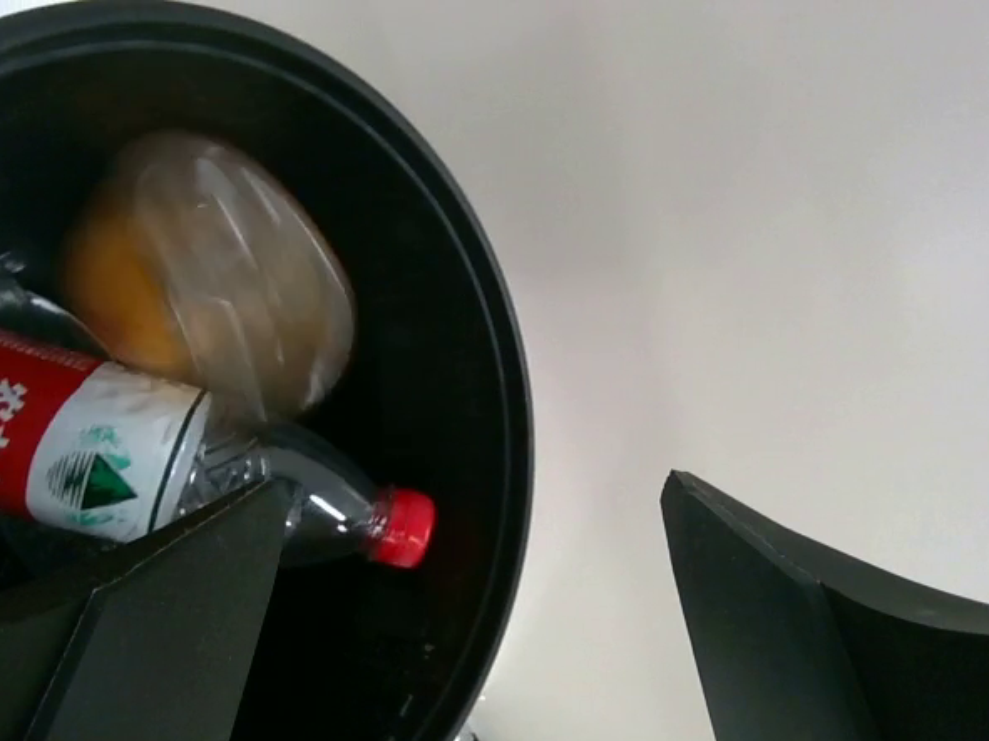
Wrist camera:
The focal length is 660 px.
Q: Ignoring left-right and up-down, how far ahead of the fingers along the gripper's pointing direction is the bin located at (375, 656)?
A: 0.9 centimeters.
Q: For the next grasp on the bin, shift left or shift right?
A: Left.
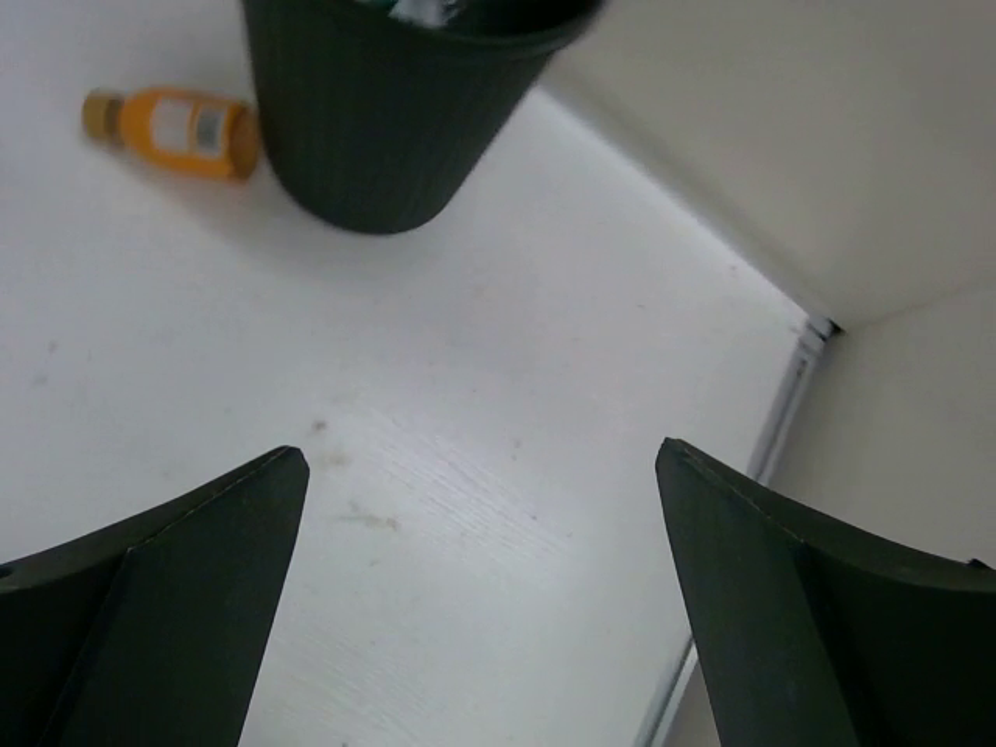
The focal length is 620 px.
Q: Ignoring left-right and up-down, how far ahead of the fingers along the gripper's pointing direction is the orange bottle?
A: 34.9 centimeters.
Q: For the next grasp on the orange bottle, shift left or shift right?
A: Left.
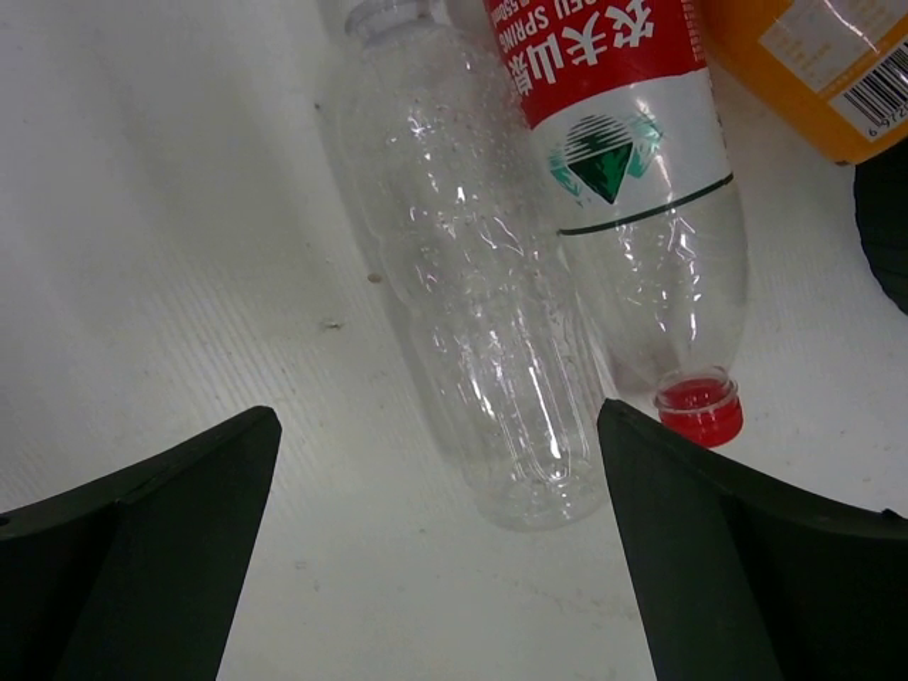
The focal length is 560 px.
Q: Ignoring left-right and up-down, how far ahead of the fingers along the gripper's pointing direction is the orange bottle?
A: 10.0 centimeters.
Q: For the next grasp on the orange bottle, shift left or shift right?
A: Right.
